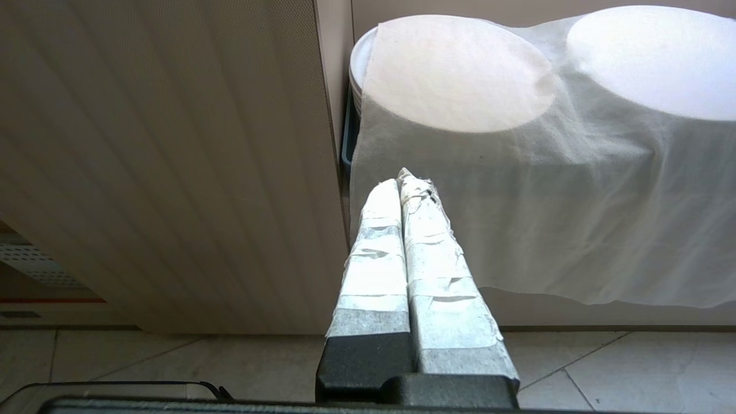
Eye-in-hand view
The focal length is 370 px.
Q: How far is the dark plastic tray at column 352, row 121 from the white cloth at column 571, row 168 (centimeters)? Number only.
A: 23.2
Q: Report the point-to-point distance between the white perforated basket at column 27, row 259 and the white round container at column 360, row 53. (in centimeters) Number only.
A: 67.5
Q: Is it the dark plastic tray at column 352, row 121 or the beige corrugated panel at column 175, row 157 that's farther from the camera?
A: dark plastic tray
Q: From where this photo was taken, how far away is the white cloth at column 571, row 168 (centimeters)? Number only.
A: 36.8
